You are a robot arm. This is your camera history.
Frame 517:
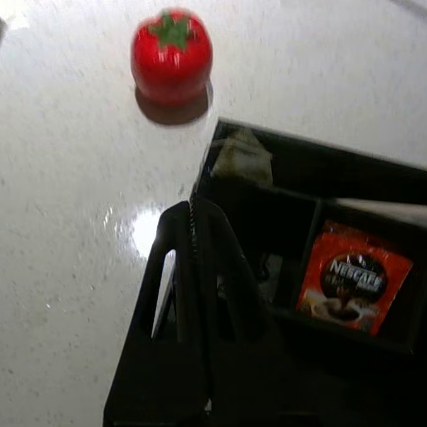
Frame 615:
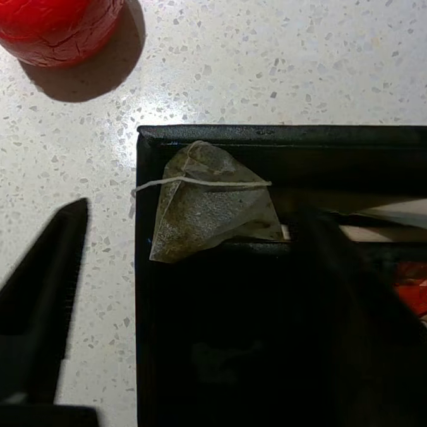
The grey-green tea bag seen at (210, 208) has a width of 1.4 inches.
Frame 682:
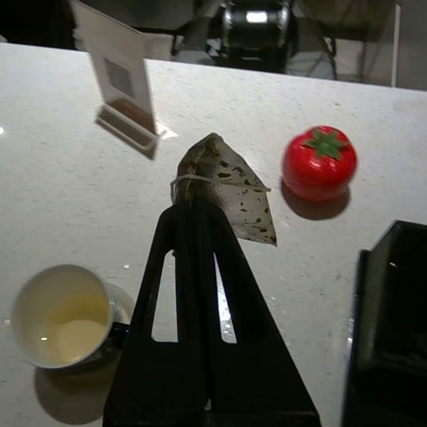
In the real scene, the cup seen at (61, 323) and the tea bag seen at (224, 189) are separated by 10.6 inches, point to point.
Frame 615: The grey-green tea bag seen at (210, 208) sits 5.0 inches from the camera.
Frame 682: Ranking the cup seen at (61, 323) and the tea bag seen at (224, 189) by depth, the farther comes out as the cup.
